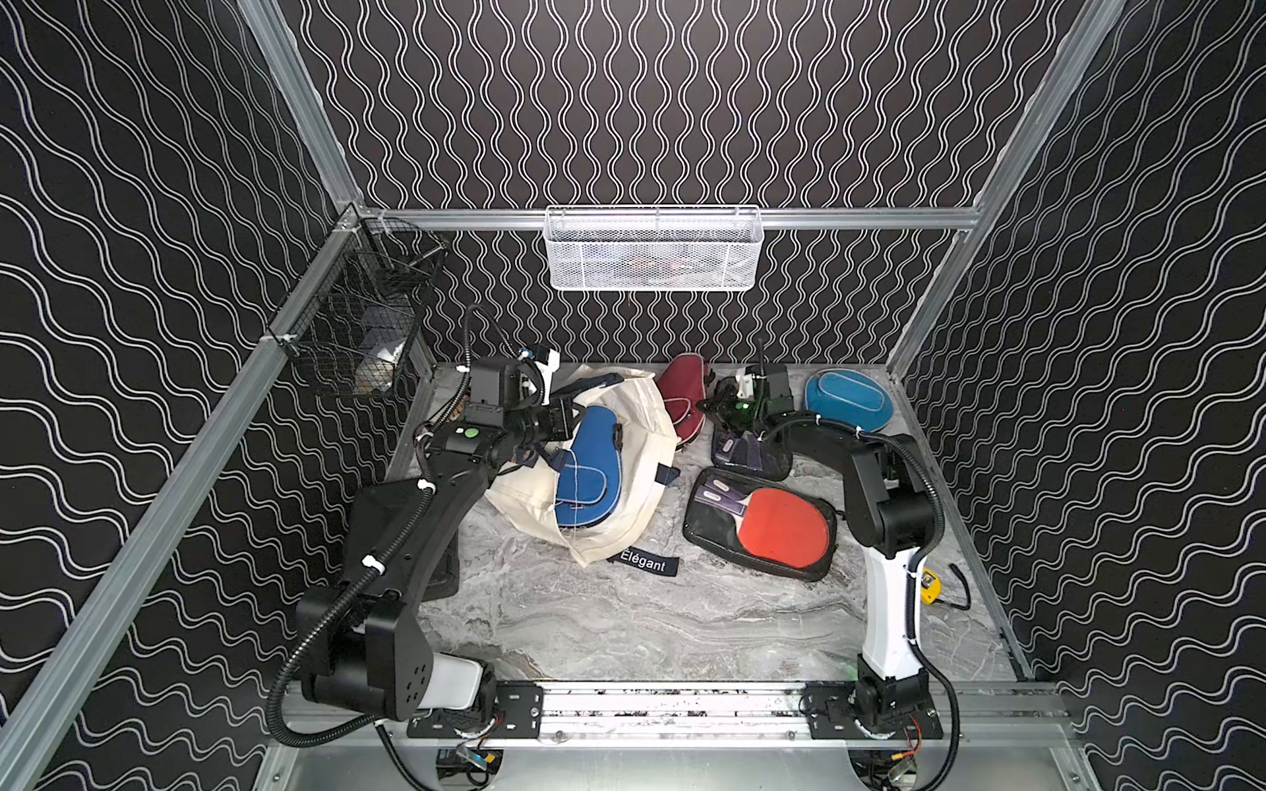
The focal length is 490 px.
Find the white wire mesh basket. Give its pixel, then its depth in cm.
(651, 248), 129.8 cm
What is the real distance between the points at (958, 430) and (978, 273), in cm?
31.9
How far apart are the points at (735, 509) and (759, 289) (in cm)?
49.8
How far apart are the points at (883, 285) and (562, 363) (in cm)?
77.0
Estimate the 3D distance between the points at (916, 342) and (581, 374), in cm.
79.9
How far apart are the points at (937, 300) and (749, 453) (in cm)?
53.5
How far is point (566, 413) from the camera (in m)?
0.717
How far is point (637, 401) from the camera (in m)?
0.947
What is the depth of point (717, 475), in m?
1.020
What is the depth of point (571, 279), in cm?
91.9
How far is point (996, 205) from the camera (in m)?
0.911
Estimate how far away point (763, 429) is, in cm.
82.7
